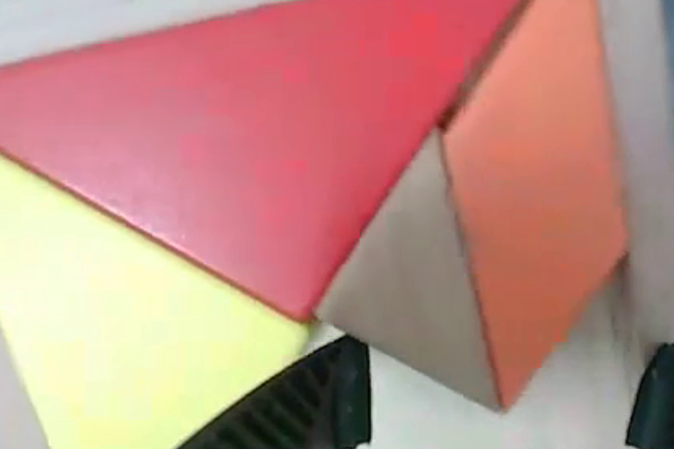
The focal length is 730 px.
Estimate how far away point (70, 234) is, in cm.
12.0
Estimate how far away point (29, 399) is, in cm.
12.7
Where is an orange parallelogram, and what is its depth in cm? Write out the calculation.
Pixel: (535, 192)
Edge pixels: (449, 188), (619, 162)
Size in pixels = √((619 - 449)² + (188 - 162)²) = 172 px
True size ≈ 2.8 cm
Depth = focal length × true size / size in pixels = 730 × 2.8 / 172 = 11.9 cm
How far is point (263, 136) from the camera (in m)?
0.117
